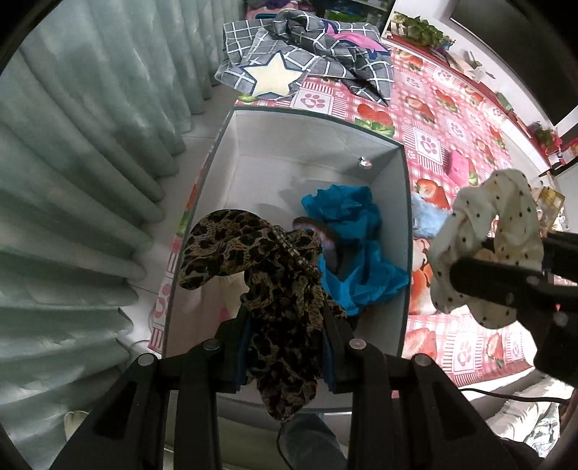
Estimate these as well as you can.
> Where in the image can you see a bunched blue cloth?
(358, 246)
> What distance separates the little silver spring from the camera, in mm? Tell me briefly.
I don't see any little silver spring in this image.
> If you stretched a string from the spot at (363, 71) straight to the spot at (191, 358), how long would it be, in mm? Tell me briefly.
It comes to 508 millimeters.
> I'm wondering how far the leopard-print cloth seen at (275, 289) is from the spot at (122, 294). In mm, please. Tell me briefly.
About 824 millimeters, straight-line.
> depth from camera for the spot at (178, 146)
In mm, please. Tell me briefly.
The camera is 846 millimeters from the spot at (178, 146).
